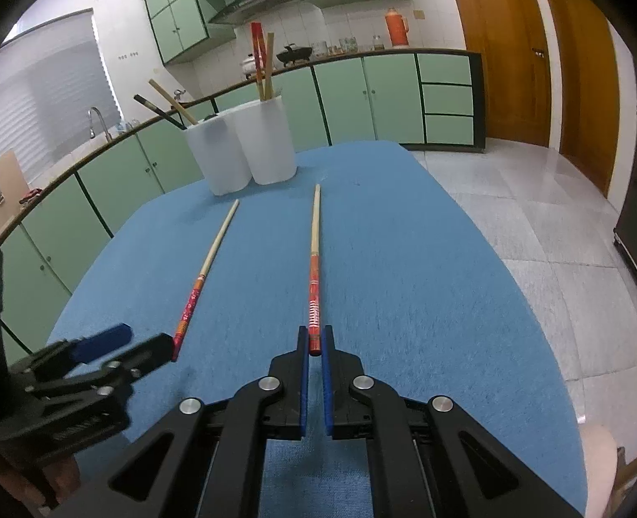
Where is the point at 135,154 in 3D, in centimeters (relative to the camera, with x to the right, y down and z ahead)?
(-115.1, -67.2, 121.1)

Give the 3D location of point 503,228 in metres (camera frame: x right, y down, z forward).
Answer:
(0.808, -0.140, 0.903)

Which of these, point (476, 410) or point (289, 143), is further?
point (289, 143)

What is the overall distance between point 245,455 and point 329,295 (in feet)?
0.45

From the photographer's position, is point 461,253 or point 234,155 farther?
point 234,155

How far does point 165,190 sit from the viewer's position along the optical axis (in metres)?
1.48

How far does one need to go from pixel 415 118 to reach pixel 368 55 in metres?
0.56

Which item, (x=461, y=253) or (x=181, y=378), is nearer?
(x=181, y=378)

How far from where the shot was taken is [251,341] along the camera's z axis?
0.16m

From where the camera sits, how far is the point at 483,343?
0.12 metres

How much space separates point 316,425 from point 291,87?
80.53 inches

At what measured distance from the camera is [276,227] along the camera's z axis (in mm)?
260

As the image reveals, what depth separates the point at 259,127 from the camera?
0.30 meters

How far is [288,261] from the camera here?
0.705 feet

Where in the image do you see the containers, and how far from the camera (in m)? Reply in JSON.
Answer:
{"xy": [268, 138], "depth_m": 0.313}

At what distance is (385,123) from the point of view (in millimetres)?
1630

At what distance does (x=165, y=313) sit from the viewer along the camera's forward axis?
19.7 cm

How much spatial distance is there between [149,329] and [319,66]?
191.3 cm
